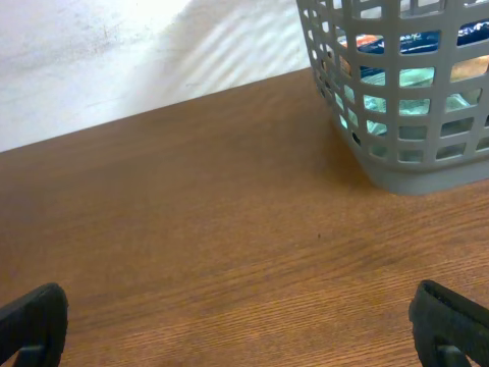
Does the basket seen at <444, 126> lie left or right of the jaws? The basket seen at <444, 126>? right.
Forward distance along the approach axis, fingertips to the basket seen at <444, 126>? Approximately 176 mm.
